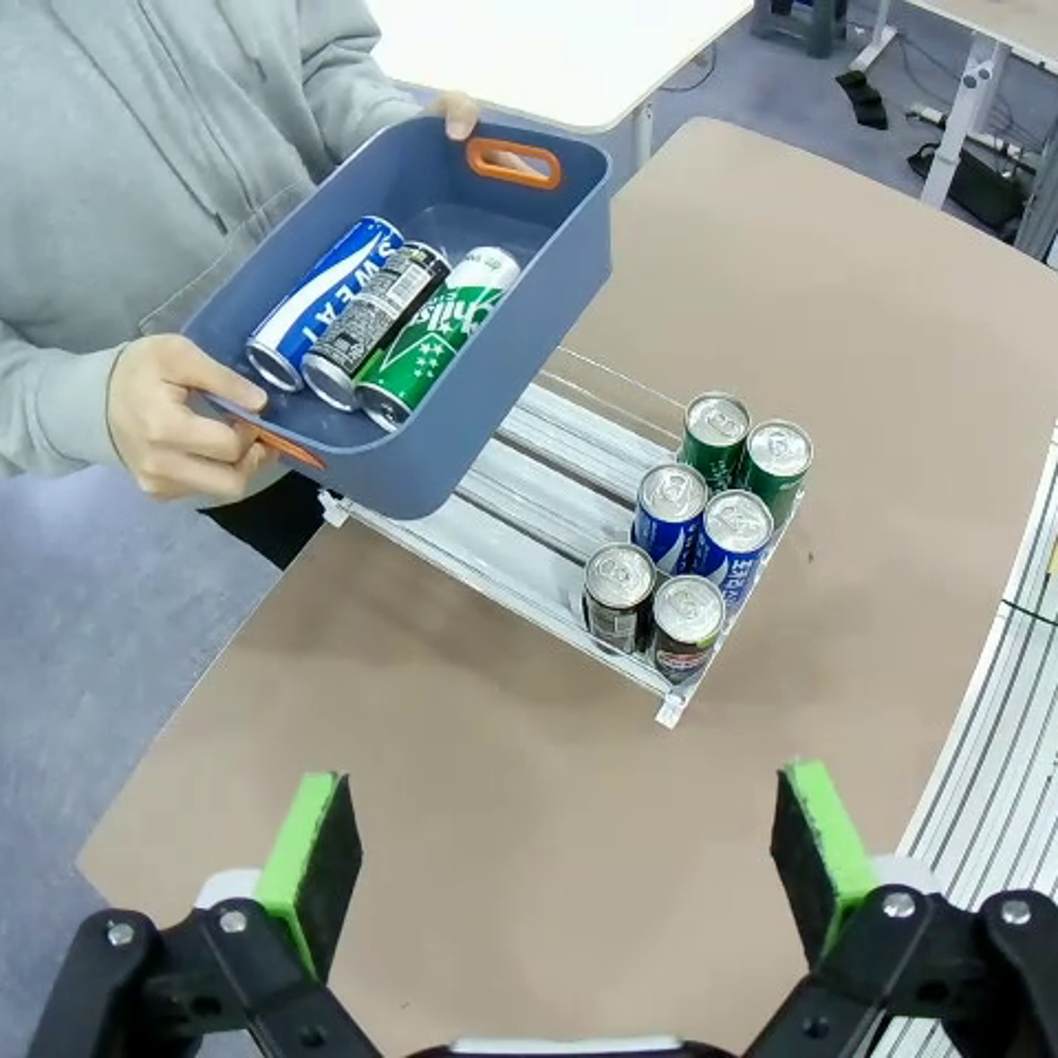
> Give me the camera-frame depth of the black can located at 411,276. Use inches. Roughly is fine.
That's 20in.
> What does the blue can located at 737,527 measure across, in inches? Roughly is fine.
It's about 2in across.
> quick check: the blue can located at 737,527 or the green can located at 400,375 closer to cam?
Pretty sure it's the green can.
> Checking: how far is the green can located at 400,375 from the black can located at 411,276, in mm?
Approximately 77mm.
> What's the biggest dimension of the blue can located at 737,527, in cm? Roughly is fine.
Approximately 7cm.
